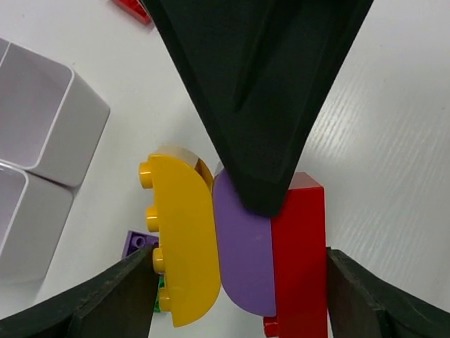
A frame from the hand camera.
> Does the yellow brick seen at (185, 239) fall outside a 5 cm radius around the gripper's fingertips? True or false?
False.
> Would the gripper fingertips be able to reach the white tray seen at (55, 138) by moving at most 32 cm in a straight line? True or false?
True.
> The white tray seen at (55, 138) is the target. Which way does the red brick seen at (299, 269) have to move in the image to reach it, right or left?
Left.
> From the red brick seen at (299, 269), is the white tray seen at (55, 138) down or up in the frame?
Up.
> For the white tray seen at (55, 138) to reach the red brick seen at (299, 269), which depth direction relative to the camera is needed: farther or closer?
Closer.
